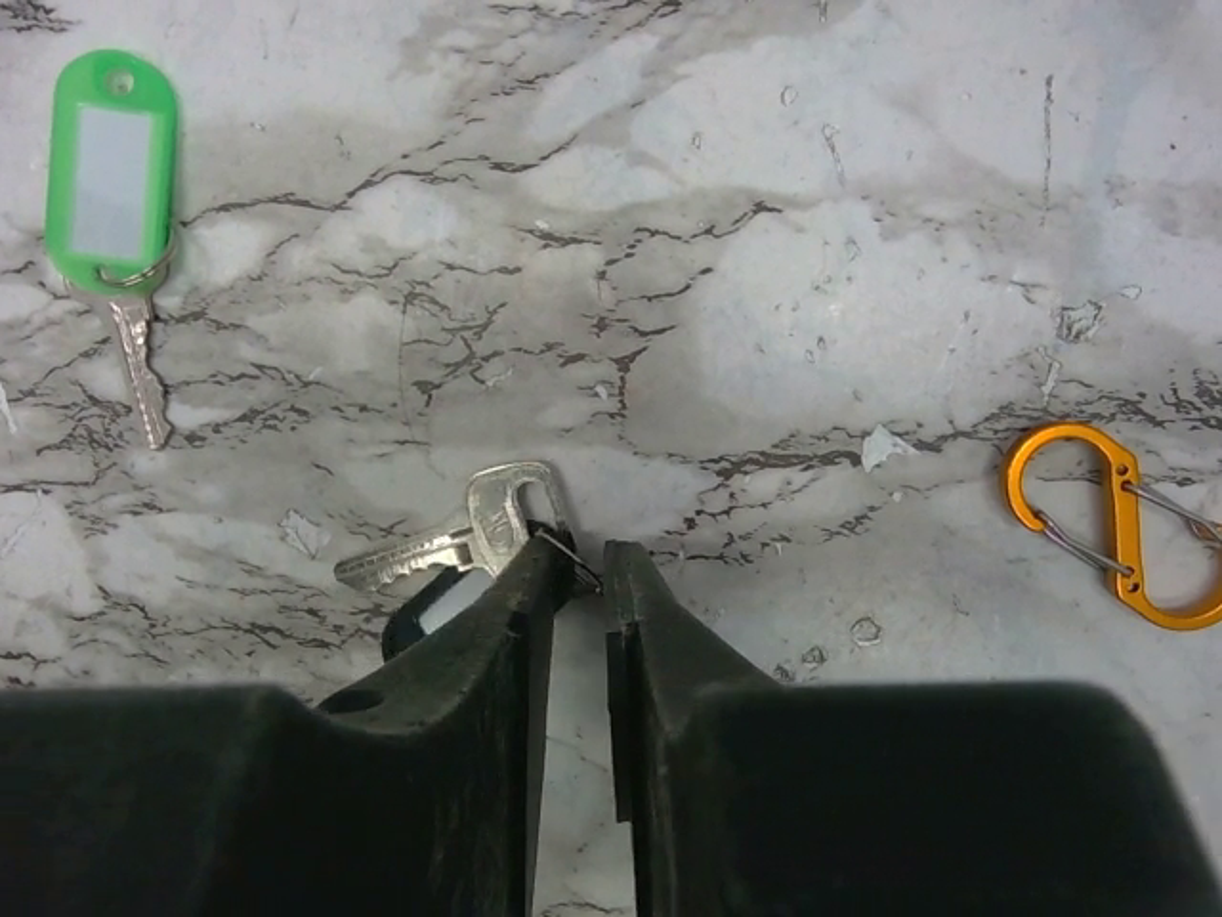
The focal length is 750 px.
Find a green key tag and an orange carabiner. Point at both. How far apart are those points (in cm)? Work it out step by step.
Green key tag: pixel (117, 113), depth ≈ 15.1 cm
Orange carabiner: pixel (1127, 491), depth ≈ 13.9 cm
Gap in the image plane ≈ 21.1 cm
Depth gap = 15.1 - 13.9 = 1.2 cm
Straight-line distance = sqrt(gap in the image plane^2 + depth gap^2) = sqrt(21.1^2 + 1.2^2) = 21.1 cm
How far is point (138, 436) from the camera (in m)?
0.165
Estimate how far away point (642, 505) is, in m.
0.155
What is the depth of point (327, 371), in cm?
15.8
